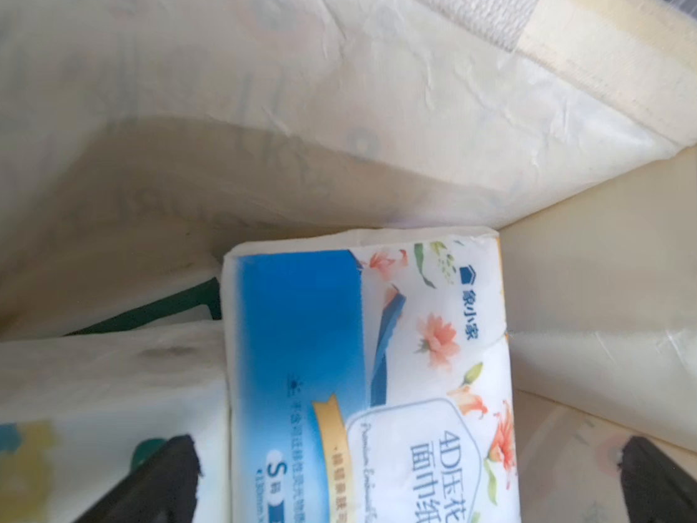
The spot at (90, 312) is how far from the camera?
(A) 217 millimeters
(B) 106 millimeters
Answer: A
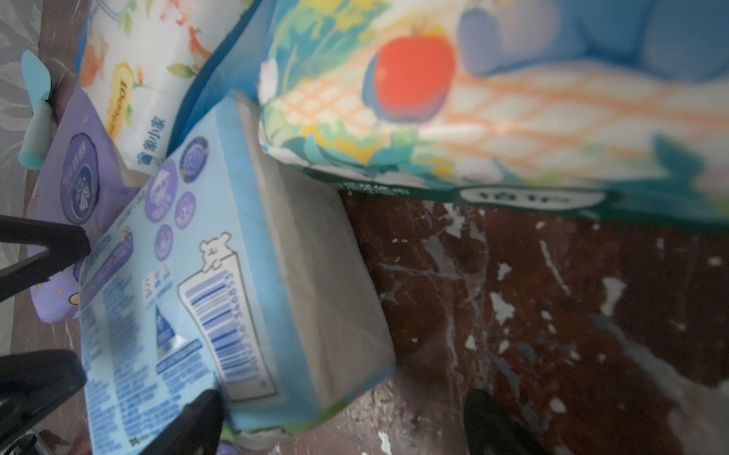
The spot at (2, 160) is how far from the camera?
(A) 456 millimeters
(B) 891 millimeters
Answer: A
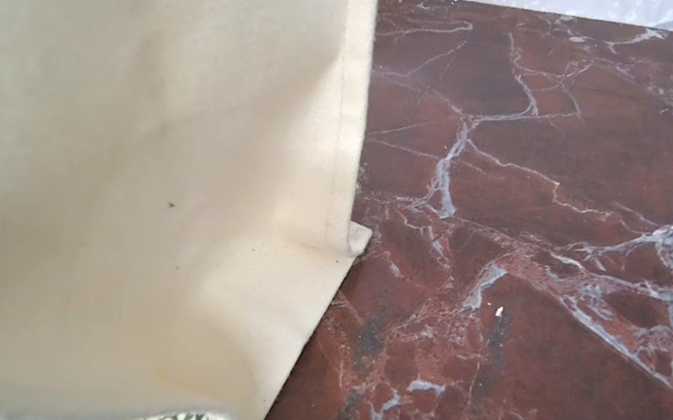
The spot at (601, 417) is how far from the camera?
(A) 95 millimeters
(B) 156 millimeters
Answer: B
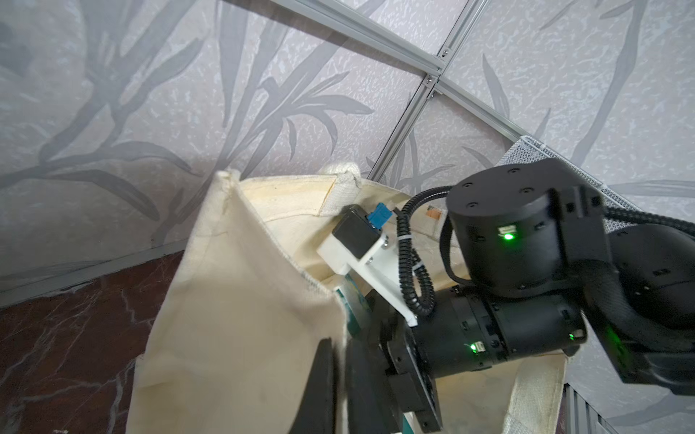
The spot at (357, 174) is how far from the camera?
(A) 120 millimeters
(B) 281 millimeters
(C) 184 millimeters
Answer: C
